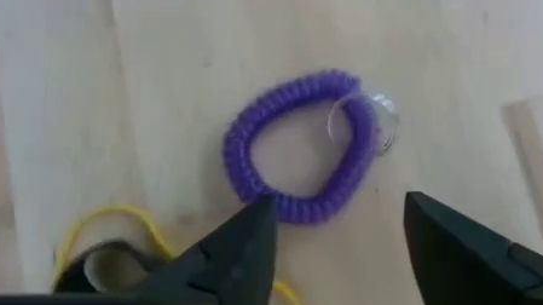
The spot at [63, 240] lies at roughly 0.148m from the camera.
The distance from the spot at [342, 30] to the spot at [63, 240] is 0.127m.
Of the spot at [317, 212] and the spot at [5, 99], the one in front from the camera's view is the spot at [317, 212].
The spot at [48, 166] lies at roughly 0.153m from the camera.
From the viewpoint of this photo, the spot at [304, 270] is 0.136m away.
